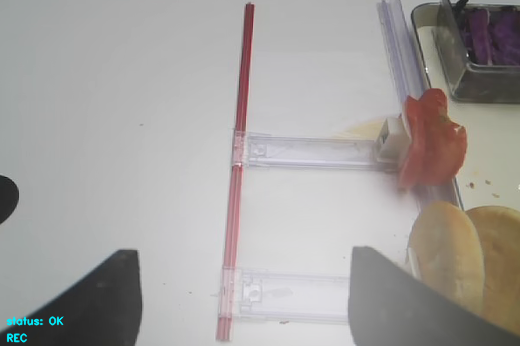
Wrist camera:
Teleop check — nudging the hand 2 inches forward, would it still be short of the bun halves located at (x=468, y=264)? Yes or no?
Yes
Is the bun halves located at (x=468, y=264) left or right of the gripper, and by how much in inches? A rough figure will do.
Right by 5 inches
